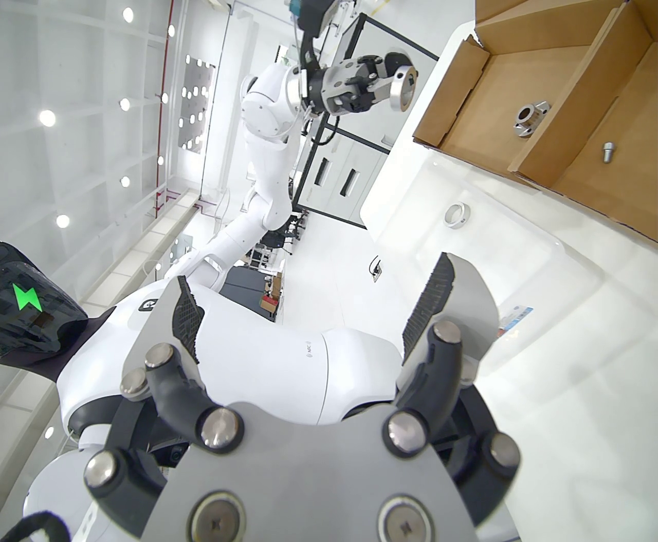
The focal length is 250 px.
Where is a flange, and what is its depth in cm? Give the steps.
Pixel: (527, 118)
Edges: (517, 135), (539, 102)
Apparent size = √((539 - 517)² + (135 - 102)²) = 40 px
True size ≈ 5.3 cm
Depth = focal length · true size / apparent size = 250 · 5.3 / 40 = 33.1 cm
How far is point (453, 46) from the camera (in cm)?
59.9
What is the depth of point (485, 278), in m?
0.369
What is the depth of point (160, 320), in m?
0.090
